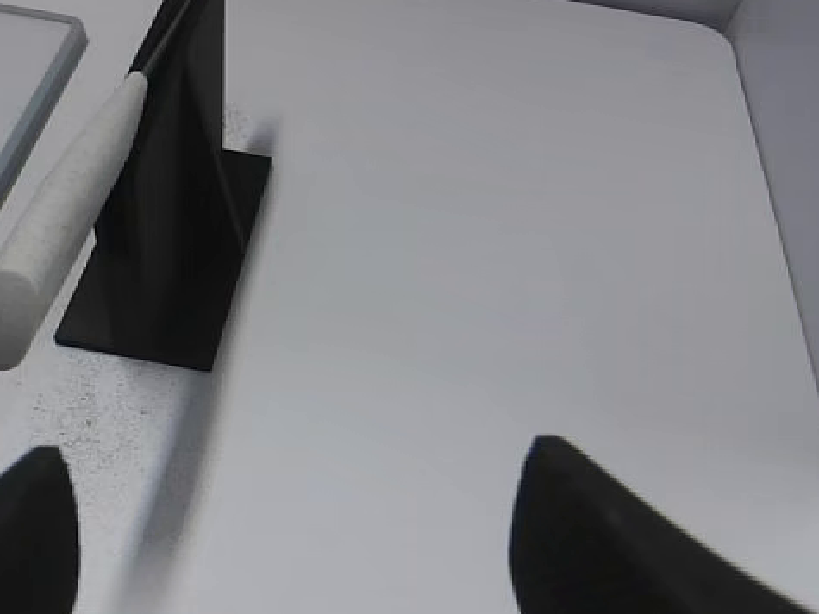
lateral correction for the handle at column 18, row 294	80 mm left
axial distance tip to the handle	133 mm
